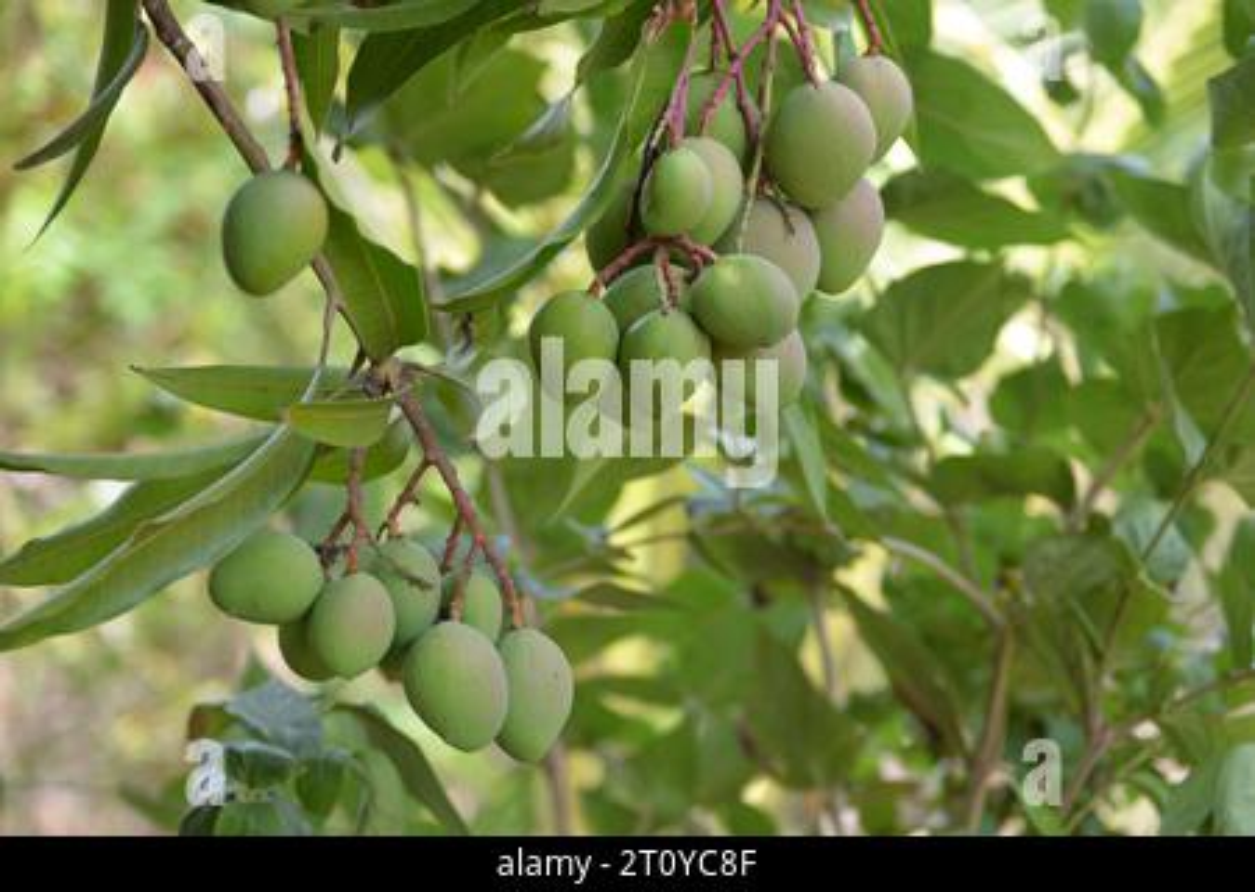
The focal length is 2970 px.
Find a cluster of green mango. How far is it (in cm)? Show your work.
Pixel: (743, 232)
Endpoints: (567, 363), (907, 85)
Apparent size = sqrt((907 - 567)^2 + (363 - 85)^2) = 439 px
Actual size ≈ 22.2 cm
Distance from the camera = focal length * actual size / apparent size = 2970 * 22.2 / 439 = 150.2 cm
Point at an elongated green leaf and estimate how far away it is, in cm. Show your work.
Pixel: (603, 185)
Endpoints: (469, 310), (690, 32)
Apparent size = sqrt((690 - 469)^2 + (310 - 32)^2) = 355 px
Actual size ≈ 19.2 cm
Distance from the camera = focal length * actual size / apparent size = 2970 * 19.2 / 355 = 160.6 cm
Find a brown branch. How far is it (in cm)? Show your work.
Pixel: (461, 500)
Endpoints: (402, 388), (522, 623)
Apparent size = sqrt((522 - 402)^2 + (623 - 388)^2) = 264 px
Actual size ≈ 13.7 cm
Distance from the camera = focal length * actual size / apparent size = 2970 * 13.7 / 264 = 154.1 cm
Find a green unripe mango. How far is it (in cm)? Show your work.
Pixel: (458, 684)
Endpoints: (436, 625), (481, 748)
Apparent size = sqrt((481 - 436)^2 + (748 - 625)^2) = 131 px
Actual size ≈ 6.7 cm
Distance from the camera = focal length * actual size / apparent size = 2970 * 6.7 / 131 = 151.9 cm
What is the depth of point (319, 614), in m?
1.525
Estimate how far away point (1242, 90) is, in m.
1.666
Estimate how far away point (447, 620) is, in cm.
157.8
